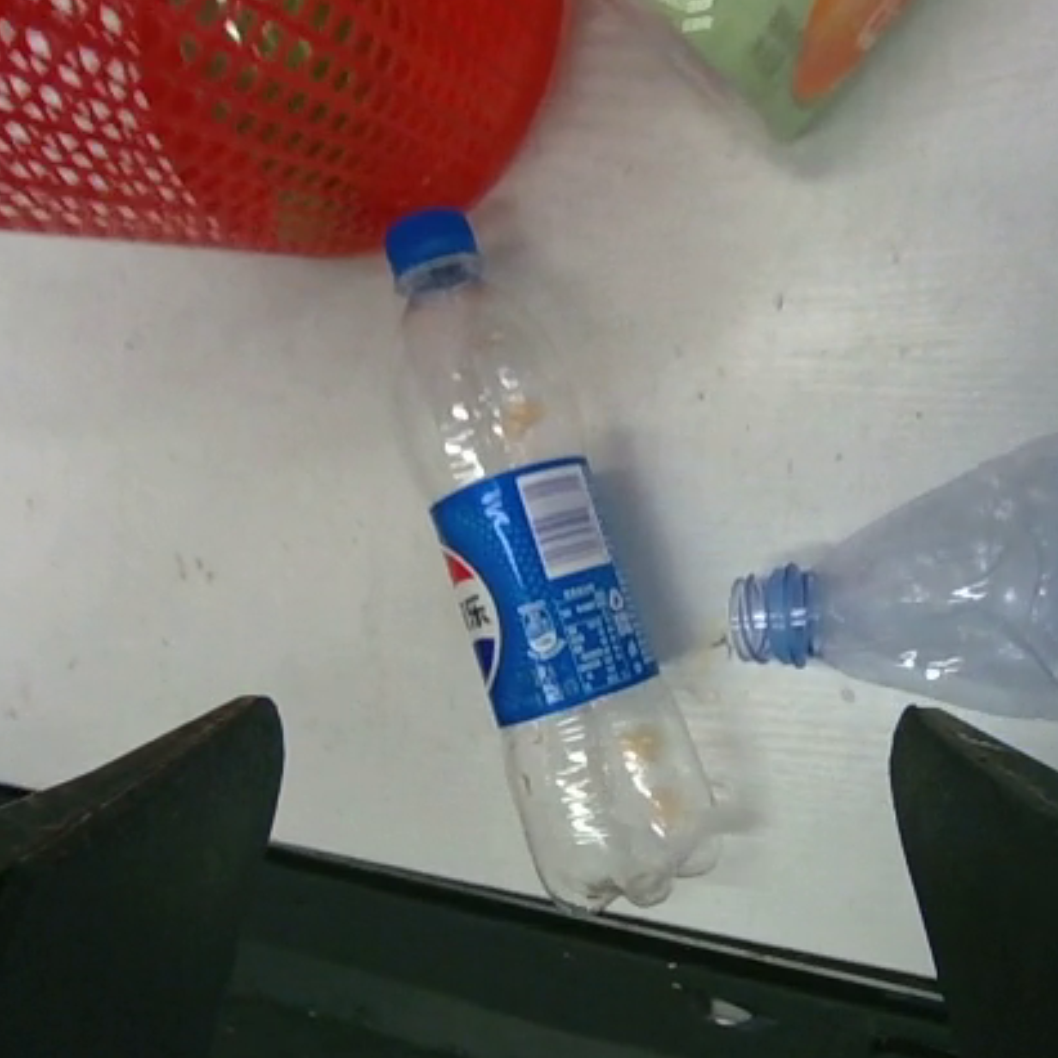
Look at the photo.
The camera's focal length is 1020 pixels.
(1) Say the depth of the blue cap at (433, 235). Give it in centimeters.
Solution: 33.8 cm
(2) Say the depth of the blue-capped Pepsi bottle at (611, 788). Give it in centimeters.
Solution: 32.0 cm
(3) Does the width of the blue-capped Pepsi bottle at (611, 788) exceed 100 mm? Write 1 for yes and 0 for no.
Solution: 0
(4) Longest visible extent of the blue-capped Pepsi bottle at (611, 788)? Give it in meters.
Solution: 0.239 m
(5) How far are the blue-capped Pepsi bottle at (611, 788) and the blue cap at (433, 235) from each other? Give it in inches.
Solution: 7.5 in
